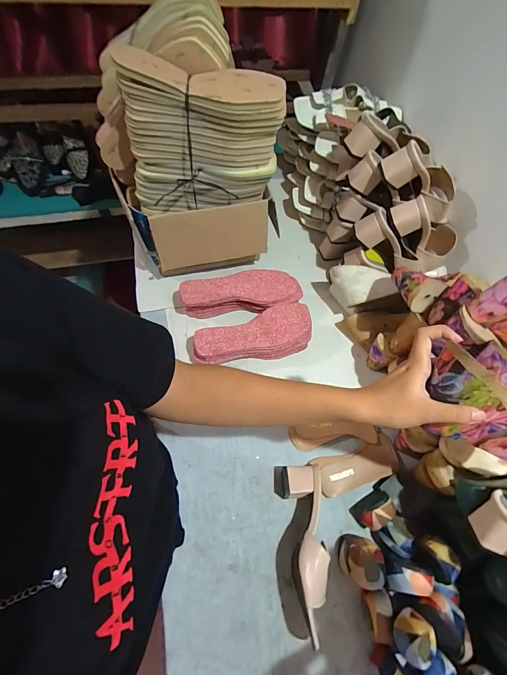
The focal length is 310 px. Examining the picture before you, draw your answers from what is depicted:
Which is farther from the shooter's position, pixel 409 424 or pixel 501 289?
pixel 501 289

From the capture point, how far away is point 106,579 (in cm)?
20.7

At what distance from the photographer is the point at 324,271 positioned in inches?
31.12

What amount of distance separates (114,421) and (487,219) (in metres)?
0.73

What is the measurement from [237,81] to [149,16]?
0.940 ft

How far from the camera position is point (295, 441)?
58.9 centimetres

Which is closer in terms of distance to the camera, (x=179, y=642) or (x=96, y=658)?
(x=96, y=658)

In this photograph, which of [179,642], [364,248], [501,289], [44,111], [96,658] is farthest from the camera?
[44,111]

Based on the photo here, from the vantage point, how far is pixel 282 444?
0.59 m

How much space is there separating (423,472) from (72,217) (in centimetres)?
111.3

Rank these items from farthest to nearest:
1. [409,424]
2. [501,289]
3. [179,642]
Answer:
[179,642] → [501,289] → [409,424]

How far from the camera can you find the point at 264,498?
550mm

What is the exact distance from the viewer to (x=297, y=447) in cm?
58.8

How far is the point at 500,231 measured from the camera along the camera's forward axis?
1.847 ft

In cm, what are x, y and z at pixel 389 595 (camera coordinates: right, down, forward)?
(20.6, 39.3, 47.3)

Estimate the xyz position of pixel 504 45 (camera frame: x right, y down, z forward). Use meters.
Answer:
(0.579, -0.674, 0.718)

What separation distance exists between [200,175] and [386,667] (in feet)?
2.63

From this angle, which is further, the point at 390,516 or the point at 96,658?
the point at 390,516

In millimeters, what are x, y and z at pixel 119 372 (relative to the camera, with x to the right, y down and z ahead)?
(-114, 29, 264)

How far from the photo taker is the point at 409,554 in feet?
1.62

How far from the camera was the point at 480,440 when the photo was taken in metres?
0.34

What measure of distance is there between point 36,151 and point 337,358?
1.00m

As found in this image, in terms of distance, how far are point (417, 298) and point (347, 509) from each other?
1.283 ft
